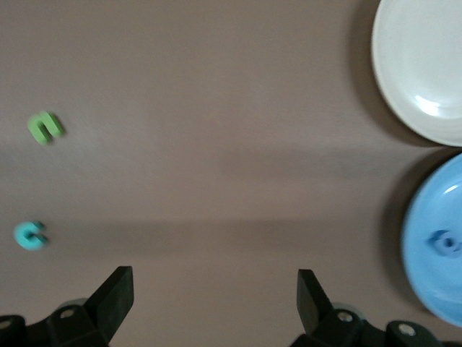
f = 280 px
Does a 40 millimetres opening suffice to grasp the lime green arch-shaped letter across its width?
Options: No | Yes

Yes

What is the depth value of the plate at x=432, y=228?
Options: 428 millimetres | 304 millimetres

304 millimetres

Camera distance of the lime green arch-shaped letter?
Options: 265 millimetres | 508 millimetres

265 millimetres

